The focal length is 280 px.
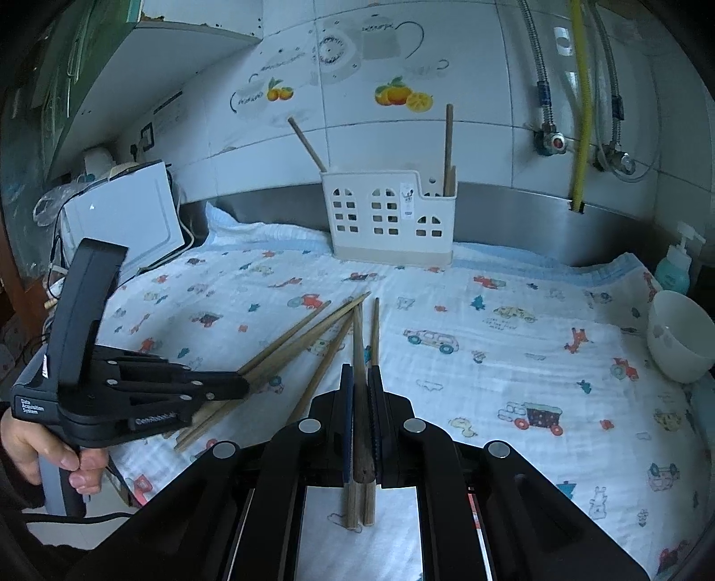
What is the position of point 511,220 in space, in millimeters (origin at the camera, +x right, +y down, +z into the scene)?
(255, -138, 389)

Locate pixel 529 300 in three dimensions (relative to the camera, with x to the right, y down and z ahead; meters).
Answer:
(0.217, -0.004, 0.297)

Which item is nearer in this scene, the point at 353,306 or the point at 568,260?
the point at 353,306

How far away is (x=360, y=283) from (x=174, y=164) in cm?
69.2

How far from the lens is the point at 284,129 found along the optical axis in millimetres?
457

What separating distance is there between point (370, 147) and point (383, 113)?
0.068 meters

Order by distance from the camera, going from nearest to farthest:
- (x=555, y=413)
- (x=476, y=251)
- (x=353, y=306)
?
(x=555, y=413)
(x=353, y=306)
(x=476, y=251)

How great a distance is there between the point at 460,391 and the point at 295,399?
5.31 inches

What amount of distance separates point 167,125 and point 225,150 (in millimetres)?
277

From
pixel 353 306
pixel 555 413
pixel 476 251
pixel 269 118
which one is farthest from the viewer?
pixel 269 118

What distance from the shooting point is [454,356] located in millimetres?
238

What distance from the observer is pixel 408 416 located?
8.9 cm

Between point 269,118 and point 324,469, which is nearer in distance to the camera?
point 324,469

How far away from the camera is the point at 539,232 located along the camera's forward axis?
376mm

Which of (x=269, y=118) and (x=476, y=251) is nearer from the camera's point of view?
(x=476, y=251)

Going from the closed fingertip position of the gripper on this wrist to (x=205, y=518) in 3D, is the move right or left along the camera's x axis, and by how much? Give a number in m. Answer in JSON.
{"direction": "left", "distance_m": 0.036}

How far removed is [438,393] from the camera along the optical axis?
20.5cm

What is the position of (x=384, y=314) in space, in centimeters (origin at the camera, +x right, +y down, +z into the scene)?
(3.1, 1.2, 30.1)

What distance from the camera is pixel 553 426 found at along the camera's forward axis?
0.513 feet

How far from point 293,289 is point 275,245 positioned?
0.192 meters

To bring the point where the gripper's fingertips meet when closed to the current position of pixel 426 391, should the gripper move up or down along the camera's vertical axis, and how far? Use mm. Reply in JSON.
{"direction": "down", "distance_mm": 34}

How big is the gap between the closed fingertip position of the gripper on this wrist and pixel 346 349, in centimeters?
13.0

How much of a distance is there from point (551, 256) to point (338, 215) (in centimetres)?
36.9

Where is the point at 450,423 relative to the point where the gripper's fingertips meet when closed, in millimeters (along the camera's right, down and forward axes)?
(68, 51, 52)

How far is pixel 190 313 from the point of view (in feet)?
1.121

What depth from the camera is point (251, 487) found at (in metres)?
0.065

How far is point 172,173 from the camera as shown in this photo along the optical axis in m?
0.612
